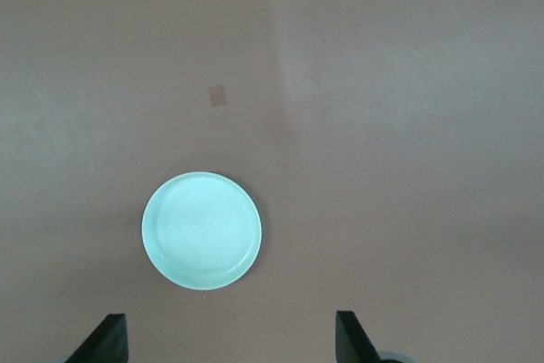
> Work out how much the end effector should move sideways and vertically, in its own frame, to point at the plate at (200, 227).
3.0 in left, then 1.5 in down
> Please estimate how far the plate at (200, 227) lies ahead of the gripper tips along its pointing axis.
15.4 in
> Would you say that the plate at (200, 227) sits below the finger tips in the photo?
no
